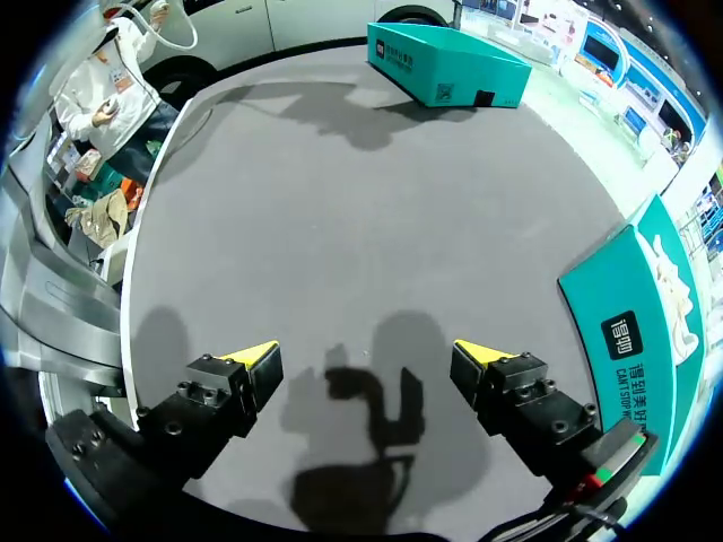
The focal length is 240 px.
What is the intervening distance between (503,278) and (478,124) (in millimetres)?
334

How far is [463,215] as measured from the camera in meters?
0.290

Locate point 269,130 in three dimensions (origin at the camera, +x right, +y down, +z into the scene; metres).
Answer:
(-0.187, -0.250, 0.387)

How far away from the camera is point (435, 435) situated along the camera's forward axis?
0.591 feet

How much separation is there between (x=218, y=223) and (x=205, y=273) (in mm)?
79

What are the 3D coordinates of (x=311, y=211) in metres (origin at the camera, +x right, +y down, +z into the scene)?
(-0.070, -0.061, 0.295)

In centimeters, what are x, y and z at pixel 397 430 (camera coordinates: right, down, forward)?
(2.9, 16.3, 18.5)

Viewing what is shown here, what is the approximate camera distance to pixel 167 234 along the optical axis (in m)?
0.290

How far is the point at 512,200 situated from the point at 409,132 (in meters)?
0.205

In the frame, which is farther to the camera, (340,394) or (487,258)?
(487,258)

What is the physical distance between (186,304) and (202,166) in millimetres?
275

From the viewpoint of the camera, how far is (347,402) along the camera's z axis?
19.9 centimetres

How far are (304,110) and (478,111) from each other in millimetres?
380

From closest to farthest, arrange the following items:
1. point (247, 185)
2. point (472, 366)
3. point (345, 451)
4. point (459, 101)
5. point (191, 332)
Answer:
point (472, 366)
point (345, 451)
point (191, 332)
point (247, 185)
point (459, 101)

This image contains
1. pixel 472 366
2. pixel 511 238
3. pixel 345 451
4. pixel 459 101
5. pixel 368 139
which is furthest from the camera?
pixel 459 101

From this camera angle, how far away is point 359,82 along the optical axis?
47.3 cm

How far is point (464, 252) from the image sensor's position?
10.46 inches

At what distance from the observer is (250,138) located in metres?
0.380

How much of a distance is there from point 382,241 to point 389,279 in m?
0.047

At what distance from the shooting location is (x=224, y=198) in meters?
0.314

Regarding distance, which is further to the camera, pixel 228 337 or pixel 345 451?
pixel 228 337

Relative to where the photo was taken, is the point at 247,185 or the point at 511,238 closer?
the point at 511,238

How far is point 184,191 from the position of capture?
33.0 centimetres
